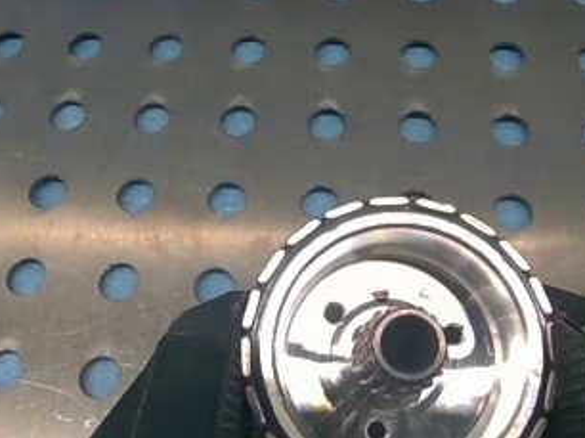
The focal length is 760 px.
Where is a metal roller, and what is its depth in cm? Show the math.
Location: (396, 350)
Edge pixels: (245, 356), (549, 356)
Apparent span = 549 − 245 = 304 px
Actual span ≈ 3.5 cm
Distance = focal length × actual span / apparent span = 760 × 3.5 / 304 = 8.8 cm
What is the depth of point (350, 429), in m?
0.084
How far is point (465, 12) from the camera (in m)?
0.148
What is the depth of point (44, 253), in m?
0.127
